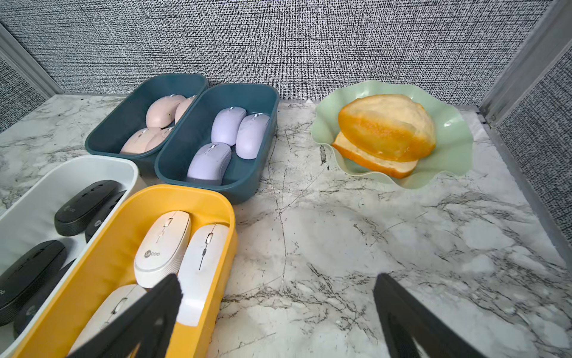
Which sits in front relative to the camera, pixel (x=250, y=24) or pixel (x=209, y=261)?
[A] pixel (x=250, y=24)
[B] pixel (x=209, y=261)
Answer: B
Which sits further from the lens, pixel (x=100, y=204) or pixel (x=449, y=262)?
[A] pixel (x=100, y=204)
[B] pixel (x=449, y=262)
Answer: A
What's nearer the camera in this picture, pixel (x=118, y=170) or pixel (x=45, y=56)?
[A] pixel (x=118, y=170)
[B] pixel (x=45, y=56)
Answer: A
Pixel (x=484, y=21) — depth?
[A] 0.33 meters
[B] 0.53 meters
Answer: A
